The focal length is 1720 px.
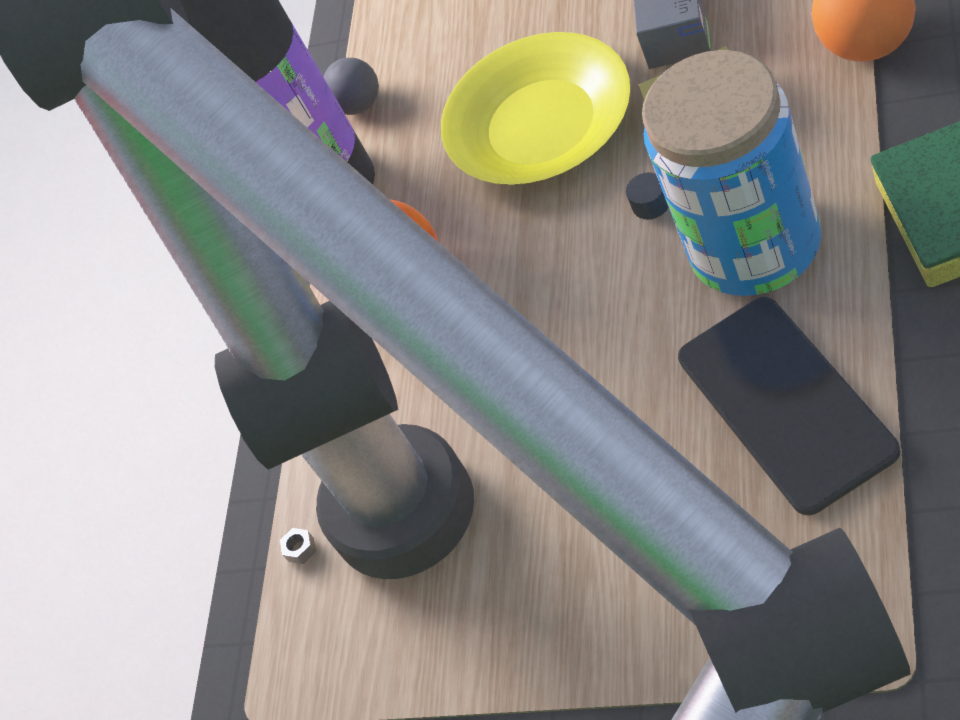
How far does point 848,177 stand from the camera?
112.7 centimetres

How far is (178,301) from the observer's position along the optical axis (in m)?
2.27

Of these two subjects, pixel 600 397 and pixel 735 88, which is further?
pixel 735 88

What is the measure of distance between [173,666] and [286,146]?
1263mm

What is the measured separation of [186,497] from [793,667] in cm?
141.8

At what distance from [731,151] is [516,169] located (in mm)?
255

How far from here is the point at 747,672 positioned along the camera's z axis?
760 millimetres

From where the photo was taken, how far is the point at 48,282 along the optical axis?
237.5cm

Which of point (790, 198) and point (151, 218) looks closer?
point (151, 218)

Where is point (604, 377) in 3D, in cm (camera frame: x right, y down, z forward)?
(8.0, 1.1, 110.2)

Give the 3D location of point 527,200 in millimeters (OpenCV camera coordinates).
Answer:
(33, -112, 1206)

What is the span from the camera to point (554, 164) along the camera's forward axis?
3.942 ft

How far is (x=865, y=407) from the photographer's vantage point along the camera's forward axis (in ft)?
3.34

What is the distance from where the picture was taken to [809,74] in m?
1.19

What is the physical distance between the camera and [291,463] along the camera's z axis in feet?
3.75

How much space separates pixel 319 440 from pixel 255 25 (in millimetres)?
307

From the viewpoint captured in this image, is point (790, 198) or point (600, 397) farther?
point (790, 198)
